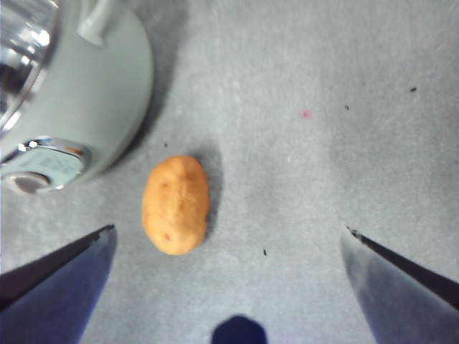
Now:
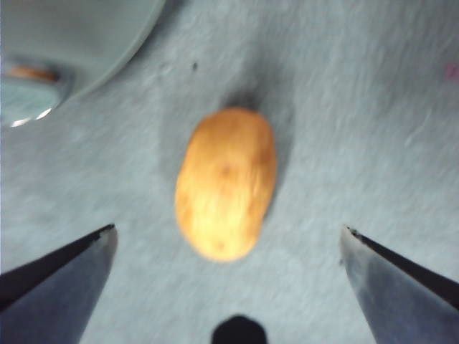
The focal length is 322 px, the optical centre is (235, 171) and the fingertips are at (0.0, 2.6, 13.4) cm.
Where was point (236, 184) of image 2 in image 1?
[170, 191]
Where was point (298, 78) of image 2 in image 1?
[221, 138]
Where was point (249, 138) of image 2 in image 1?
[177, 165]
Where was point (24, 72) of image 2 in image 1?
[63, 148]
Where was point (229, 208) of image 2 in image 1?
[167, 208]
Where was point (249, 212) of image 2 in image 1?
[181, 210]
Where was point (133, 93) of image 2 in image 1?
[132, 168]
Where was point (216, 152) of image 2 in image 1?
[160, 176]
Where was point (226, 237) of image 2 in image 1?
[169, 229]
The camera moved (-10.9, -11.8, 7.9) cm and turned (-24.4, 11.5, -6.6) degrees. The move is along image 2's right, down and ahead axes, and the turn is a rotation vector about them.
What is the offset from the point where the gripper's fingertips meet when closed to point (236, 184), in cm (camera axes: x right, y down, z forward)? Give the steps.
Match in image 1: (170, 191)
Lens distortion: small
Corrected for the turn = (170, 191) rotated by (24.4, -11.5, 6.6) degrees = (97, 31)
Parallax in y = 31 − 184 = -153 px
Pixels from centre = 31 − 171 = -140 px
Depth = (focal length × move down − pixels from centre × move ahead) ÷ parallax = (322 × (-11.8) − (-140) × 7.9) ÷ (-153) = (-3799.6 − (-1106)) ÷ (-153) = -2693.6 ÷ (-153) = 17.6 cm
Right of the camera = (x − centre x) × depth ÷ focal length = (236 − 235) × 17.6 ÷ 322 = 0.1 cm
Down from the camera = (y − centre y) × depth ÷ focal length = (184 − 171) × 17.6 ÷ 322 = 0.7 cm
From the fingertips = (right, down, depth) − fingertips = (0.1, 0.7, 17.6) − (0.0, 2.6, 13.4) = (0.1, -1.9, 4.2) cm
Between the fingers? no
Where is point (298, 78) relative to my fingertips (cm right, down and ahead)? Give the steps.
Match in image 1: (221, 138)
Lens distortion: small
Corrected for the turn = (221, 138) rotated by (24.4, -11.5, 6.6) degrees = (160, -27)
Parallax in x = 160 − 298 = -138 px
Pixels from centre = 160 − 235 = -75 px
Depth = (focal length × move right − pixels from centre × move ahead) ÷ parallax = (322 × (-10.9) − (-75) × 7.9) ÷ (-138) = (-3509.8 − (-592.5)) ÷ (-138) = -2917.3 ÷ (-138) = 21.1 cm
Right of the camera = (x − centre x) × depth ÷ focal length = (298 − 235) × 21.1 ÷ 322 = 4.1 cm
Down from the camera = (y − centre y) × depth ÷ focal length = (78 − 171) × 21.1 ÷ 322 = -6.1 cm
From the fingertips = (right, down, depth) − fingertips = (4.1, -6.1, 21.1) − (0.0, 2.6, 13.4) = (4.1, -8.7, 7.7) cm
Between the fingers? no
